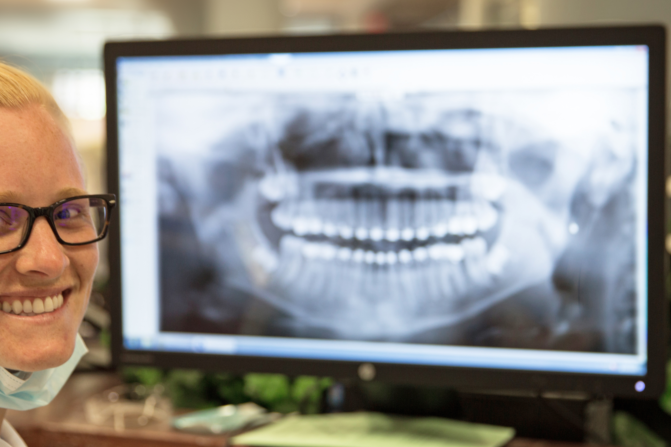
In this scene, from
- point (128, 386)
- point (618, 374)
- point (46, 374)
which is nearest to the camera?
point (46, 374)

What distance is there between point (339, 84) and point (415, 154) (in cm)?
13

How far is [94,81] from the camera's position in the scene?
2977 millimetres

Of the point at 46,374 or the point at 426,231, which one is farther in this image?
the point at 426,231

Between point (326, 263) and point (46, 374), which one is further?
point (326, 263)

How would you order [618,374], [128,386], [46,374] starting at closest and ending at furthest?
[46,374]
[618,374]
[128,386]

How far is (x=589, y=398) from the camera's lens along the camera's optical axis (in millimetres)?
1153

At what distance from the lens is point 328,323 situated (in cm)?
113

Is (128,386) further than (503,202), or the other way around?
(128,386)

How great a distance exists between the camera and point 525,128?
107 centimetres

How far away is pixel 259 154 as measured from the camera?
44.6 inches

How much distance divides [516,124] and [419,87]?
0.12 m

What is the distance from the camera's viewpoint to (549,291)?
3.52 ft

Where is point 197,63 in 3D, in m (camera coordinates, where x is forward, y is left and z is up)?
(1.14, 0.17, 0.20)

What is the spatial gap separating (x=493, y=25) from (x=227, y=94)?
148cm

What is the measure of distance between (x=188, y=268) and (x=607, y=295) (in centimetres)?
51

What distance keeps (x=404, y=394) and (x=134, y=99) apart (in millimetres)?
516

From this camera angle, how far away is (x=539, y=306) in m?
1.08

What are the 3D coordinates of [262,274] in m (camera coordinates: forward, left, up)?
(1.14, 0.09, -0.06)

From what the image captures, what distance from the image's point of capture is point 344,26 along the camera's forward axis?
10.4ft

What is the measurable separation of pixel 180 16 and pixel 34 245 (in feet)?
8.61

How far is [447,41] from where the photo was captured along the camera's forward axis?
1.07m

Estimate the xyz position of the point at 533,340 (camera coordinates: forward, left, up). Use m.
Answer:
(1.08, -0.23, -0.14)
